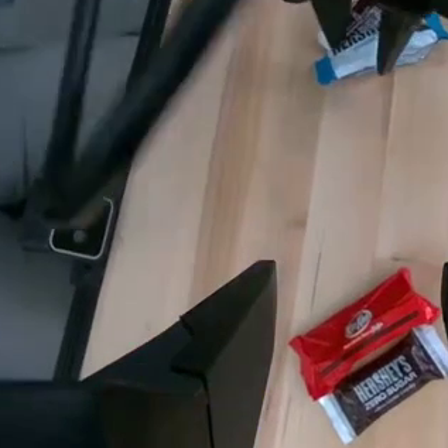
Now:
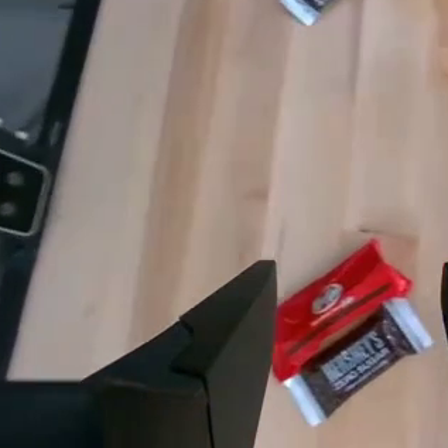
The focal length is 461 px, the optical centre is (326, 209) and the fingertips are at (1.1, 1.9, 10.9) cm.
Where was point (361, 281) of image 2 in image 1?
[391, 308]
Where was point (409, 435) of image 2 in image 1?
out of view
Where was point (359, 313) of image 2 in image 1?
[389, 338]
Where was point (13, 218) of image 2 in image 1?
[84, 244]
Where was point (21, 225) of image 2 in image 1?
[91, 250]
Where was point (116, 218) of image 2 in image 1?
[171, 244]
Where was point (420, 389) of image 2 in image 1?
[447, 412]
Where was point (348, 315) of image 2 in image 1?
[378, 340]
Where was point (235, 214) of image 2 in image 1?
[275, 240]
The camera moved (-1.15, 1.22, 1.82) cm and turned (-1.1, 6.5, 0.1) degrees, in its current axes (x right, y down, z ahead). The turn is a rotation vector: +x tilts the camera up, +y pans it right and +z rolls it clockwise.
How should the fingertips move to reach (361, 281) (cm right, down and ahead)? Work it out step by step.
In image 1: (391, 308)
Lens distortion: small
Corrected for the turn = (391, 308) rotated by (1.1, -6.5, -0.1) degrees = (338, 298)
Parallax in x = 338 − 361 = -23 px
Pixels from centre = 338 − 326 = 12 px
Depth = (focal length × move right − pixels from centre × move ahead) ÷ parallax = (461 × (-1.15) − 12 × 1.82) ÷ (-23) = (-530.15 − 21.84) ÷ (-23) = -551.99 ÷ (-23) = 24.0 cm
Right of the camera = (x − centre x) × depth ÷ focal length = (361 − 326) × 24.0 ÷ 461 = 1.8 cm
Down from the camera = (y − centre y) × depth ÷ focal length = (281 − 209) × 24.0 ÷ 461 = 3.7 cm
From the fingertips = (right, down, depth) − fingertips = (1.8, 3.7, 24.0) − (1.1, 1.9, 10.9) = (0.7, 1.8, 13.1) cm
Between the fingers? no
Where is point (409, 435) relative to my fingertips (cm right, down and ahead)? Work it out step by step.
In image 1: out of view, so can't triangulate
Depth by eye ≈ 23.6 cm
Right of the camera = (x − centre x) × depth ÷ focal length = (409 − 326) × 23.6 ÷ 461 = 4.2 cm
Down from the camera = (y − centre y) × depth ÷ focal length = (435 − 209) × 23.6 ÷ 461 = 11.6 cm
From the fingertips = (right, down, depth) − fingertips = (4.2, 11.6, 23.6) − (1.1, 1.9, 10.9) = (3.1, 9.7, 12.7) cm
Between the fingers? no
